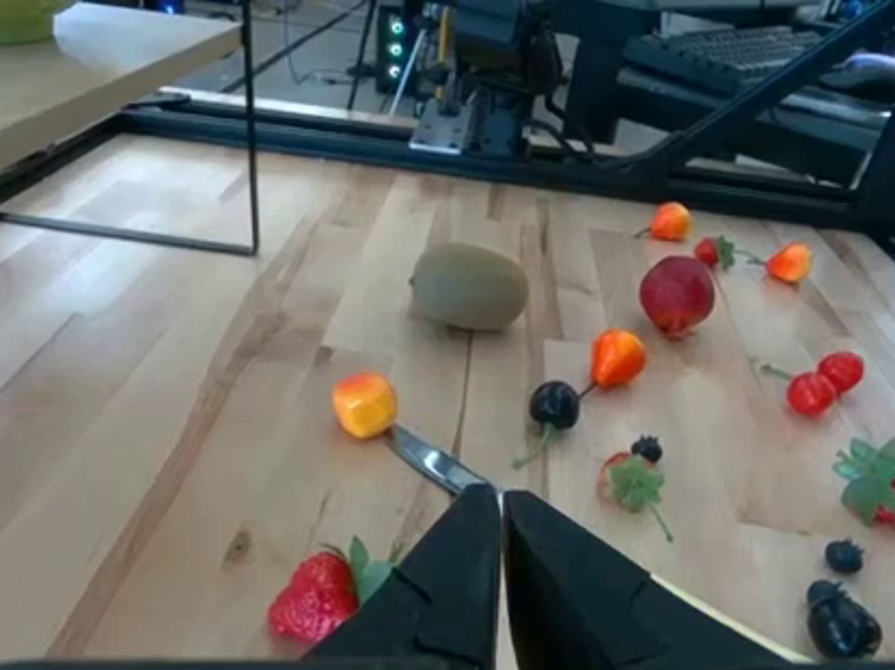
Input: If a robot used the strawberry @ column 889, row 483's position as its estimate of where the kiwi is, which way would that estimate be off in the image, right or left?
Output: right
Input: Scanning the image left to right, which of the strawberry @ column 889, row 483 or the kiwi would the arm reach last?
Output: the strawberry
